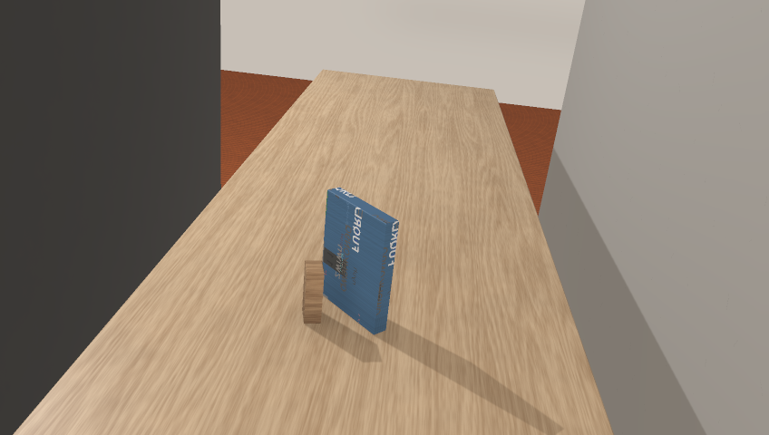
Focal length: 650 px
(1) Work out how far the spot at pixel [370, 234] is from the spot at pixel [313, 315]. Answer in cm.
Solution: 11.4
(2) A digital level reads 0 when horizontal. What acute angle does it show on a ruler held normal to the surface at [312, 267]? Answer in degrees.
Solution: 89
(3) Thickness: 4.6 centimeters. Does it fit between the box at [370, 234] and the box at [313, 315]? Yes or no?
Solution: No.
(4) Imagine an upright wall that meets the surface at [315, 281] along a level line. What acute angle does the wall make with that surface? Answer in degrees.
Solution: 0
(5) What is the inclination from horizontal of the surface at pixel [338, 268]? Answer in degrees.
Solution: 90
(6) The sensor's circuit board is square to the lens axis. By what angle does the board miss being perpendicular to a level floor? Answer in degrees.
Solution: 24
